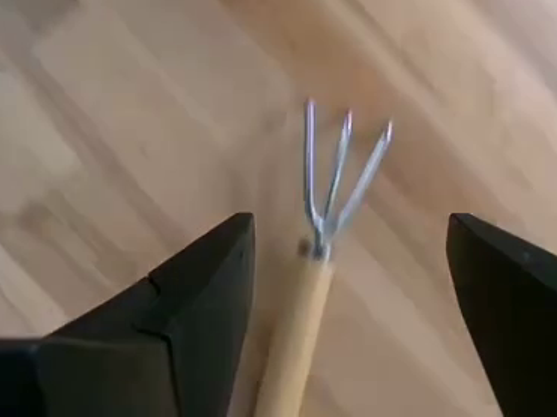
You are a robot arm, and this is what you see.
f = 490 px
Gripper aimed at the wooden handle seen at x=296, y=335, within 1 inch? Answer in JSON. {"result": false}
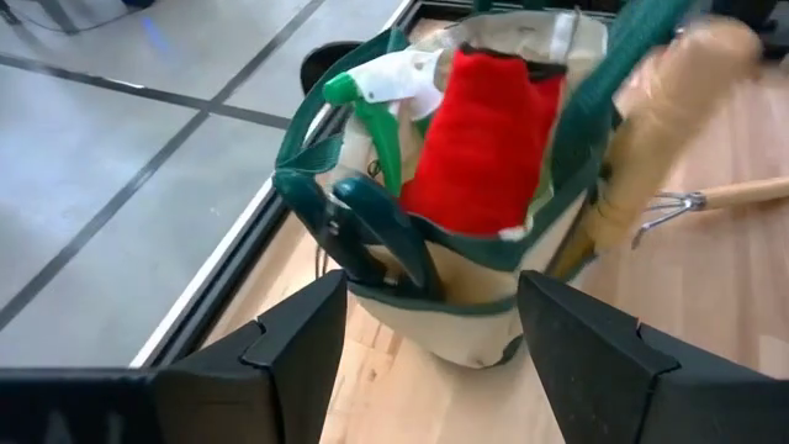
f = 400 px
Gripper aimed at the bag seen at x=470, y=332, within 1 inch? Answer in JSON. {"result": false}
